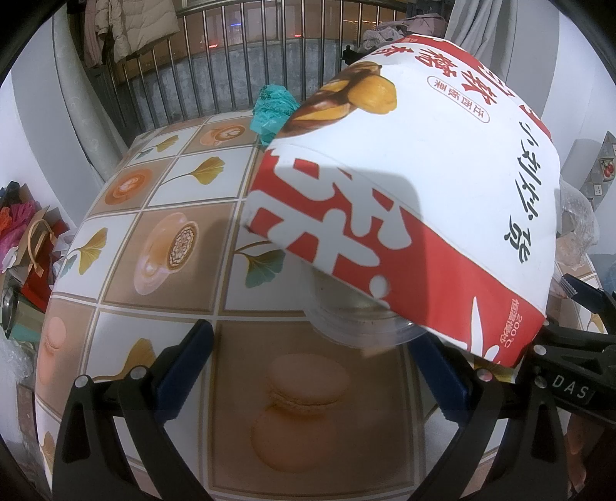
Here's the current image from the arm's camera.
Distance from camera to the surface at (x=224, y=454): does it exceed 0.2 m?
no
Camera-to-surface at (x=338, y=461) range? Use metres. Number only.
0.099
how far away is the surface at (x=224, y=454) from the surface at (x=338, y=461)
Use metres. Number only.
0.069
